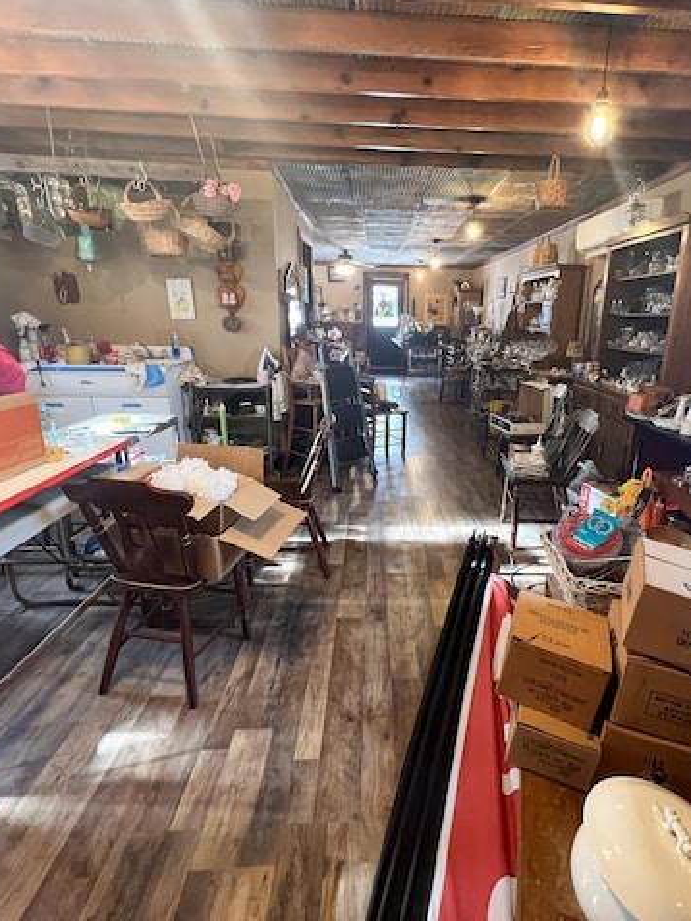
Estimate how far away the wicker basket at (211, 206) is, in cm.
343.6
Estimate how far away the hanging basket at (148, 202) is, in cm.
321.7
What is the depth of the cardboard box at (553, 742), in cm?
104.1
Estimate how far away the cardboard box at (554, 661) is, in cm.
107.4
